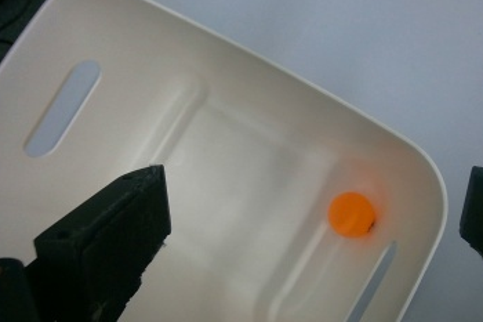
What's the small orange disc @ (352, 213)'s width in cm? 4.3 cm
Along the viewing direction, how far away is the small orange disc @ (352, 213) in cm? 26.7 cm
